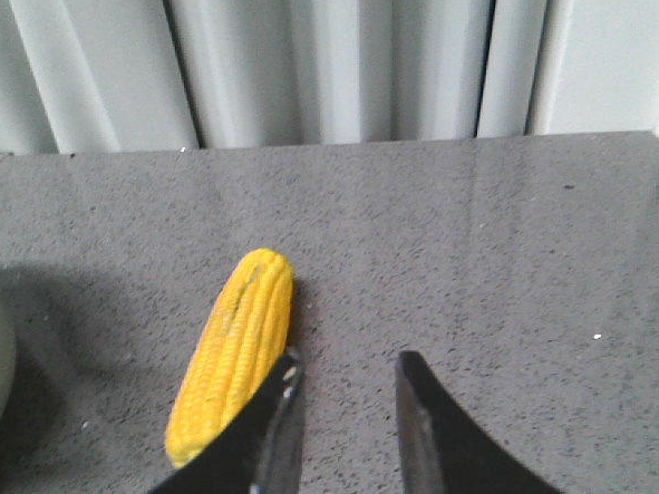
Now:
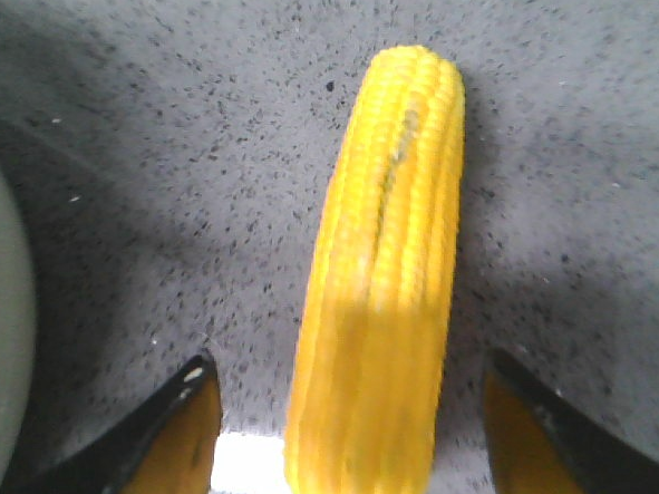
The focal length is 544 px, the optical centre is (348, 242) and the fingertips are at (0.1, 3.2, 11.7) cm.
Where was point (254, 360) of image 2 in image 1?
[154, 429]
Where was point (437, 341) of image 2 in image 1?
[268, 354]
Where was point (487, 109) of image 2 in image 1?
[311, 294]
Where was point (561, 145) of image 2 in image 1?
[352, 305]
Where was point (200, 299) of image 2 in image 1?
[122, 399]
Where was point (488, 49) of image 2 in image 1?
[312, 270]
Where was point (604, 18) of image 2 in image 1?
[371, 255]
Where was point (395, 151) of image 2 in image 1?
[248, 279]
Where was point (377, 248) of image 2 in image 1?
[235, 313]
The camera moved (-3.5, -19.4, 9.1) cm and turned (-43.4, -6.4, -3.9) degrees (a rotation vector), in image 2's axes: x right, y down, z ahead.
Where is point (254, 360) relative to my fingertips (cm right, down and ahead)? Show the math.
Same point in image 1: (154, 429)
Lens distortion: small
Without the rotation = (154, 429) rotated by (43.4, 6.4, 3.9) degrees = (218, -17)
Shift in y = -17 - 360 = -377 px
Pixels from centre = -17 - 242 = -259 px
Depth = (focal length × move down - pixels from centre × move ahead) / shift = (544 × (-19.4) - (-259) × 9.1) / (-377) = (-10553.6 - (-2356.9)) / (-377) = -8196.7 / (-377) = 21.7 cm
Right of the camera = (x - centre x) × depth / focal length = (254 - 348) × 21.7 / 544 = -3.7 cm
Down from the camera = (y - centre y) × depth / focal length = (360 - 242) × 21.7 / 544 = 4.7 cm
Offset = (right, down, depth) - fingertips = (-3.7, 4.7, 21.7) - (0.1, 3.2, 11.7) = (-3.8, 1.5, 10.0) cm
Between the fingers? no
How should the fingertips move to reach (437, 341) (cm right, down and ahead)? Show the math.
Same point in image 1: (268, 354)
Lens distortion: small
Without the rotation = (268, 354) rotated by (43.4, 6.4, 3.9) degrees = (333, -99)
Shift in y = -99 - 341 = -440 px
Pixels from centre = -99 - 242 = -341 px
Depth = (focal length × move down - pixels from centre × move ahead) / shift = (544 × (-19.4) - (-341) × 9.1) / (-440) = (-10553.6 - (-3103.1)) / (-440) = -7450.5 / (-440) = 16.9 cm
Right of the camera = (x - centre x) × depth / focal length = (437 - 348) × 16.9 / 544 = 2.8 cm
Down from the camera = (y - centre y) × depth / focal length = (341 - 242) × 16.9 / 544 = 3.1 cm
Offset = (right, down, depth) - fingertips = (2.8, 3.1, 16.9) - (0.1, 3.2, 11.7) = (2.7, -0.1, 5.2) cm
Between the fingers? no
